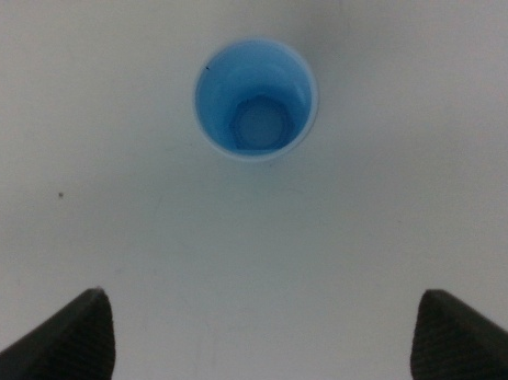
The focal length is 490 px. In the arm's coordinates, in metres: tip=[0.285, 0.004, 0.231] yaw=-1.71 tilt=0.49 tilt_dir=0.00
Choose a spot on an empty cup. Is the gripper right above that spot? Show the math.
Empty cup: pixel (256, 101)
Spot straight below the gripper: (269, 291)
Gap right in the image ≈ -0.008 m
Gap up in the image ≈ 0.132 m
Image right, in the arm's axes = (cos(yaw), sin(yaw)) = (cos(-1.71), sin(-1.71)) = (-0.139, -0.990)
Image up, in the arm's axes = (-sin(yaw), cos(yaw)) = (0.990, -0.139)
Move = gap right × image right + gap up × image up = -0.008 × (-0.139, -0.990) + 0.132 × (0.990, -0.139) = (0.132, -0.010) m
Target = tip + move = (0.285, 0.004) + (0.132, -0.010) = (0.417, -0.006) m
Distance to move = √(0.132² + (-0.010)²) = 0.132 m
Lined up (within 0.02 m)? 0.132 ≥ 0.02, so no
